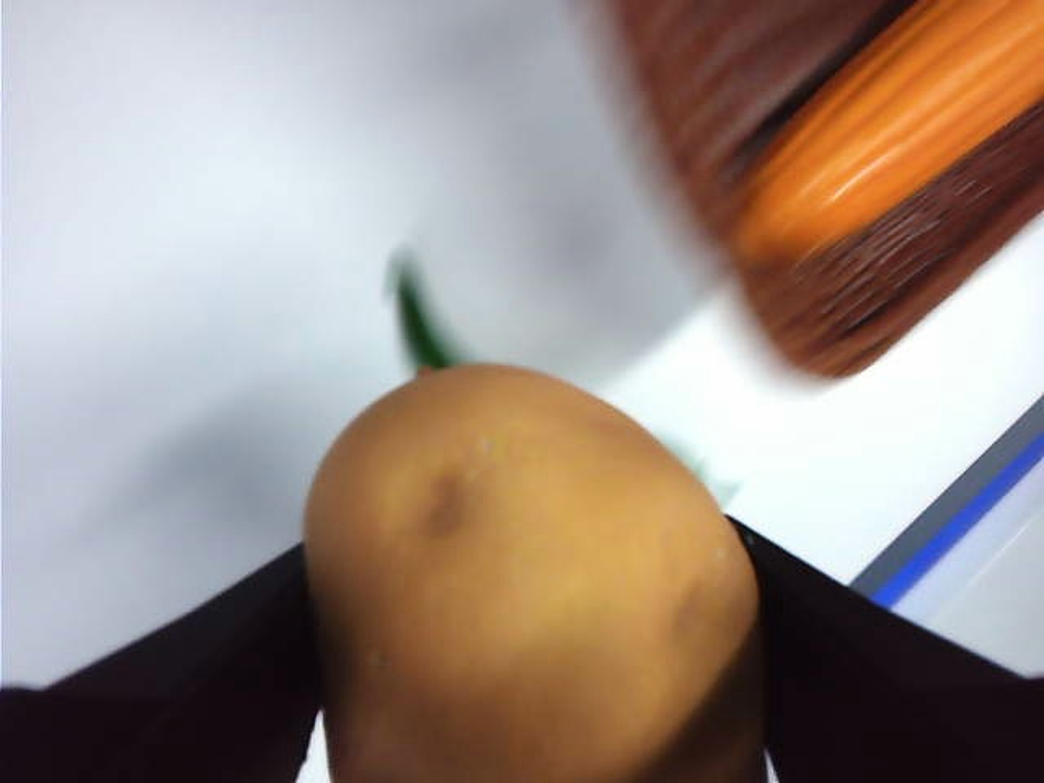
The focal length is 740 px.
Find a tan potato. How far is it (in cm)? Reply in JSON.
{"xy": [534, 591], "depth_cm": 8.8}
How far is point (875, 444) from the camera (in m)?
0.359
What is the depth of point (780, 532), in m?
0.338
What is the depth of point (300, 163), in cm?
30.9
